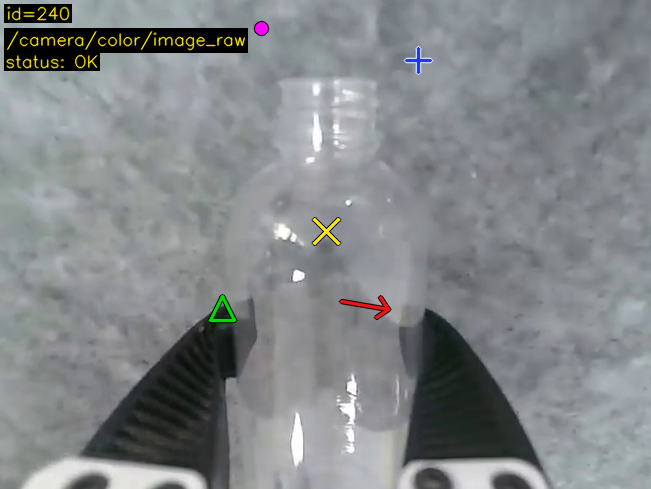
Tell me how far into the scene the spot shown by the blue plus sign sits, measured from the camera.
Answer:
about 10.9 cm
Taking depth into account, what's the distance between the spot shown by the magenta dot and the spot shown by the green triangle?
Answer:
about 6.7 cm
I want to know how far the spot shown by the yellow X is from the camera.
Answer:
about 11.5 cm
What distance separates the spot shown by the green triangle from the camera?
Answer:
about 12.5 cm
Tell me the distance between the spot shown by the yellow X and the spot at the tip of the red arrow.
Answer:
about 2.6 cm
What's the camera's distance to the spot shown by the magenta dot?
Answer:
about 10.6 cm
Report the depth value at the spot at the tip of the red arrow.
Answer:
about 12.3 cm
